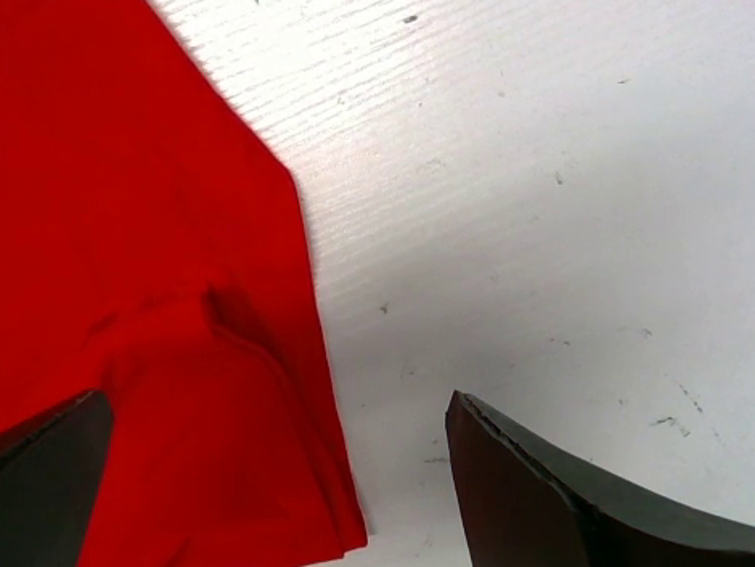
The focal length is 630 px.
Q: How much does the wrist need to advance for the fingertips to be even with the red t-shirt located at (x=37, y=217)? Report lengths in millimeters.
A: 99mm
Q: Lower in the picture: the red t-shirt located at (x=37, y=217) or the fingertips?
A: The fingertips
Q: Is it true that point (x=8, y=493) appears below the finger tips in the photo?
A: Yes
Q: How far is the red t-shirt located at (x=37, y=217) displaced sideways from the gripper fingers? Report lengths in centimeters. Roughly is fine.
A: Left 9cm
